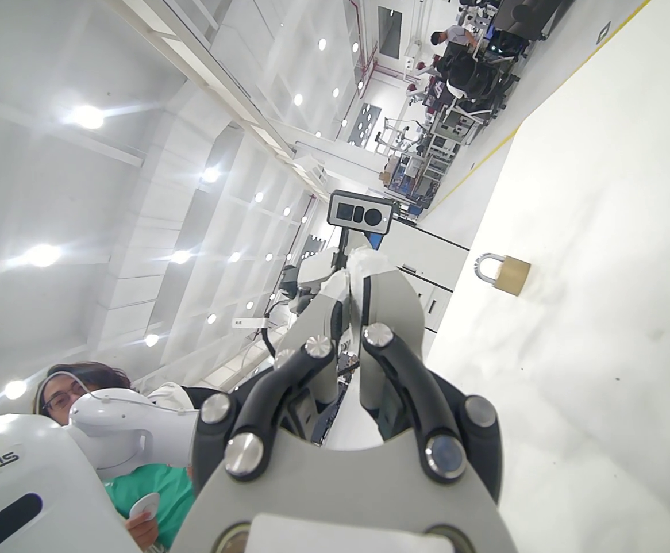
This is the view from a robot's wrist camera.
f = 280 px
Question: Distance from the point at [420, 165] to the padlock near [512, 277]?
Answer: 5.84 m

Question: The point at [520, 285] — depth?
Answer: 0.33 m

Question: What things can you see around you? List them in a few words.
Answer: Padlock, white table, people, chairs, ceiling lights, gripper, camera device

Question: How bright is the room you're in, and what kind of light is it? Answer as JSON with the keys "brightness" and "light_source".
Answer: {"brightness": "bright", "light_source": "ceiling lights"}

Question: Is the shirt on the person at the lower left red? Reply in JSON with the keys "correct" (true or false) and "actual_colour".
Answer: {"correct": false, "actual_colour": "green"}

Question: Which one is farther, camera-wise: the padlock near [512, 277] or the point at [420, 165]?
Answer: The point at [420, 165]

